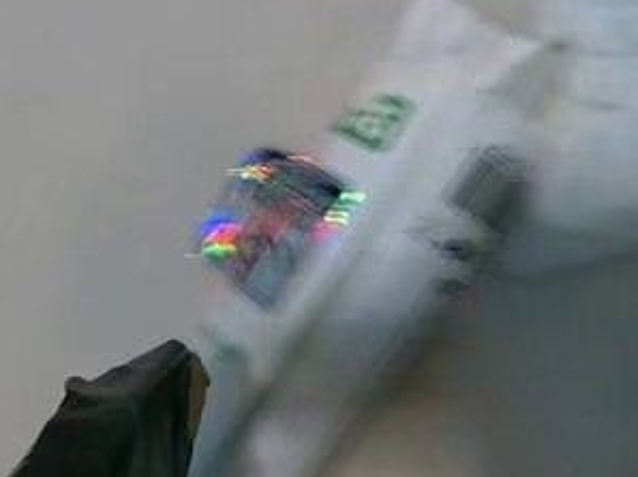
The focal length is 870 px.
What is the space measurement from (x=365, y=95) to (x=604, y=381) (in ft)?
0.168

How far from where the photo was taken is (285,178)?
0.400 ft

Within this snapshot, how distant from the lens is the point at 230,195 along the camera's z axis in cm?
12.8

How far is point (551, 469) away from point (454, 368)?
0.017 metres

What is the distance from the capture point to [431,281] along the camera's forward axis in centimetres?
10.7

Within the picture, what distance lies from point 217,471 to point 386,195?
4.3 centimetres

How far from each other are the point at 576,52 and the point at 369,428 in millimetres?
53

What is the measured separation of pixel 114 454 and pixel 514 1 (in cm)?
7.5

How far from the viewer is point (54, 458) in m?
0.078

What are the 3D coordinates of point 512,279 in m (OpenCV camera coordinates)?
(0.024, 0.005, 0.104)

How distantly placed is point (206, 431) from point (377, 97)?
5.1 cm

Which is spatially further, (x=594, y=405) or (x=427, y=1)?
(x=427, y=1)

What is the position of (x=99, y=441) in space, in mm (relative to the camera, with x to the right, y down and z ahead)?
(-20, 19, 80)

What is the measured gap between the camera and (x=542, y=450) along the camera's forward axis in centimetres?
9.7

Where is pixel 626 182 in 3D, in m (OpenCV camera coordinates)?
(0.035, -0.006, 0.097)

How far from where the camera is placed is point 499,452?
0.099 meters

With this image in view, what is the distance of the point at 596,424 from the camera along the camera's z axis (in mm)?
95

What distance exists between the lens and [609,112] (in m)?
0.099

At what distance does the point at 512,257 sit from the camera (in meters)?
0.104
